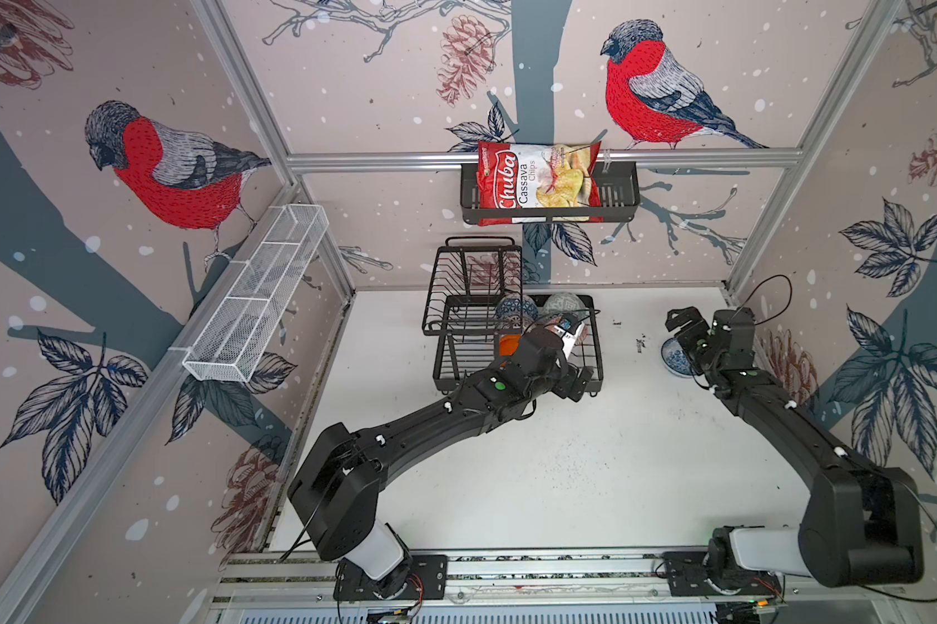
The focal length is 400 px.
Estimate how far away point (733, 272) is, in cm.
125.0
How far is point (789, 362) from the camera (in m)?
1.033
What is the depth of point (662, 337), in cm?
112.2
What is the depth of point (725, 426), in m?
0.941
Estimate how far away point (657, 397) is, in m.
1.001
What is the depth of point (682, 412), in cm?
97.1
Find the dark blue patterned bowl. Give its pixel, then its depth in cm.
(517, 308), 114.0 cm
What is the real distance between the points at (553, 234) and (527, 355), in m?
0.653
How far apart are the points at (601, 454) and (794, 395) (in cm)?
53.2
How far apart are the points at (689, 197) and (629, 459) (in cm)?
69.9
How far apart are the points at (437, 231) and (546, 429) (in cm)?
62.4
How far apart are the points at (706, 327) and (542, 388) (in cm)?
35.9
